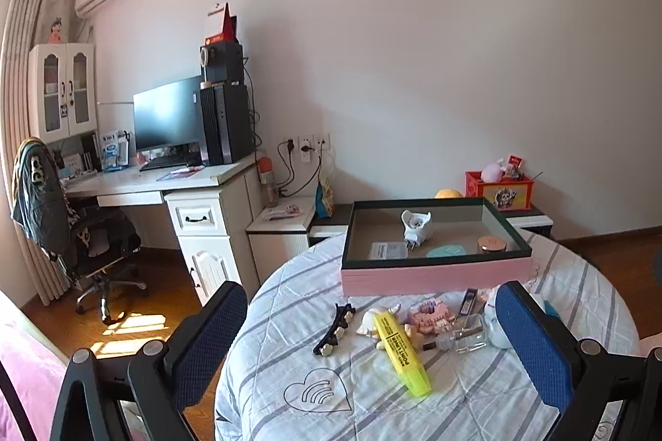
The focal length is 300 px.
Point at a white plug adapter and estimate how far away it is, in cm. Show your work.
Pixel: (417, 224)
Endpoints: (412, 248), (417, 212)
Apparent size = sqrt((417 - 412)**2 + (248 - 212)**2) = 36 px
True size ~ 6.7 cm
Depth = focal length * true size / apparent size = 300 * 6.7 / 36 = 55.8 cm
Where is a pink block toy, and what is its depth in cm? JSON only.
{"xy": [427, 315], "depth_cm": 33.2}
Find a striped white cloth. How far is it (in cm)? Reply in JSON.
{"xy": [376, 427], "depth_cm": 20.8}
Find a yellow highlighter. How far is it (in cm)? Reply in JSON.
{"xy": [402, 351], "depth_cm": 27.1}
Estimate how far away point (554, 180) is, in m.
1.577
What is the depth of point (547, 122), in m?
1.477
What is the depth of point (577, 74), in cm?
138.0
